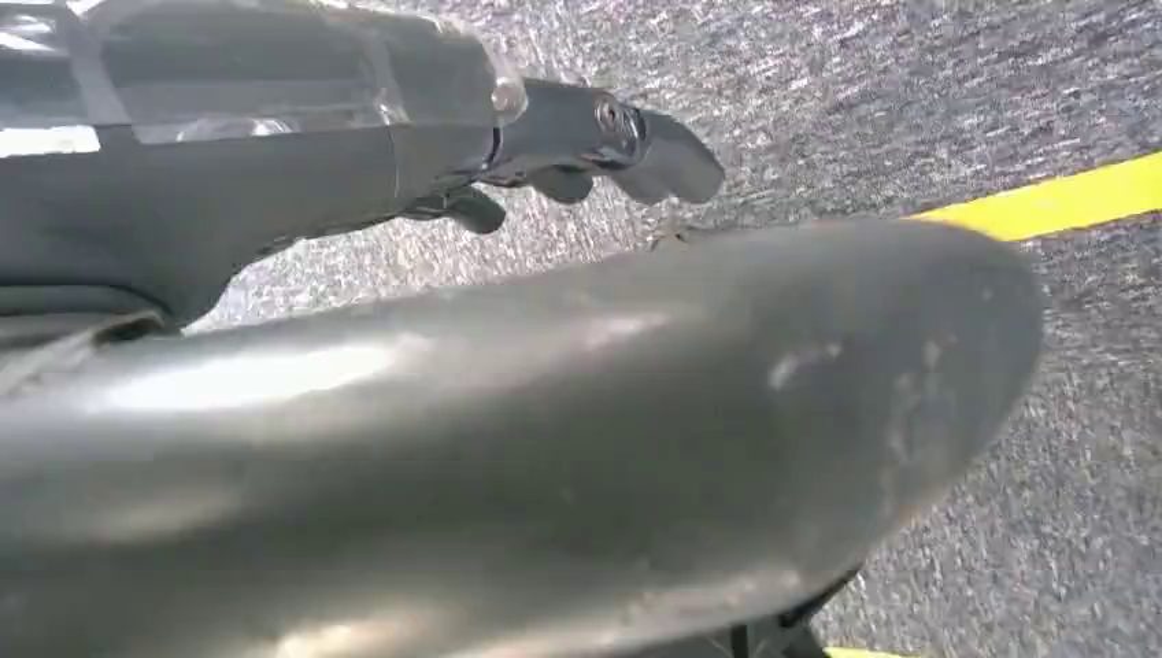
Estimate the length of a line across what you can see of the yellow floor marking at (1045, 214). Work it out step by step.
Actual span ≈ 4.1 cm
Opposite edges: (1038, 184), (1050, 232)
Span in pixels = √((1050 − 1038)² + (232 − 184)²) = 49 px
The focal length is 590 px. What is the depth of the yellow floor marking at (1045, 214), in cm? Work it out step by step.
Depth = focal length × actual span / span in pixels = 590 × 4.1 / 49 = 49.4 cm
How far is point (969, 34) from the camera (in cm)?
45.6
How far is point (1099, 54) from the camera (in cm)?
42.9
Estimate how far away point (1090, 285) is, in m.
0.477
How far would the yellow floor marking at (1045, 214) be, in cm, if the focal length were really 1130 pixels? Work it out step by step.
Depth = focal length × actual span / span in pixels = 1130 × 4.1 / 49 = 94.6 cm
